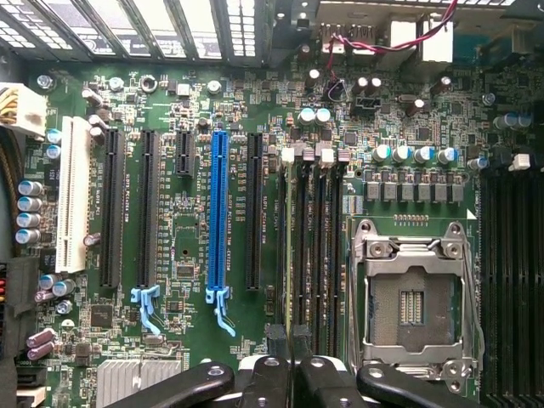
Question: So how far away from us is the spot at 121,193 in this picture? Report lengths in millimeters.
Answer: Roughly 195 millimeters.

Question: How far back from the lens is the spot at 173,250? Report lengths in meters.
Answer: I'd estimate 0.20 meters.

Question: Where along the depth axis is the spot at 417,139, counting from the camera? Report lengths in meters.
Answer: 0.21 meters from the camera.

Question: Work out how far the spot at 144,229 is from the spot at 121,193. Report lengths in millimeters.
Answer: About 26 millimeters apart.

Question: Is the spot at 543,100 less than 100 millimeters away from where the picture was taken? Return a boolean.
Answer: False

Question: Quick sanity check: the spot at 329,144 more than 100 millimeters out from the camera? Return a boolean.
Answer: True

